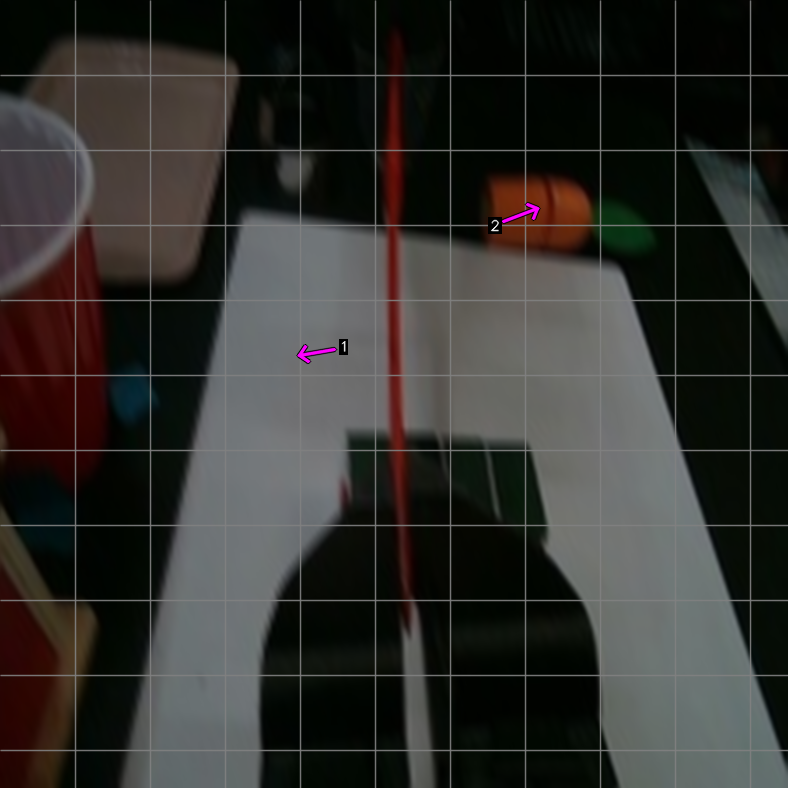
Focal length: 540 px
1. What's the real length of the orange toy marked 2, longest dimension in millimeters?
77
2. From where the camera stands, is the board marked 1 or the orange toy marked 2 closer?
board
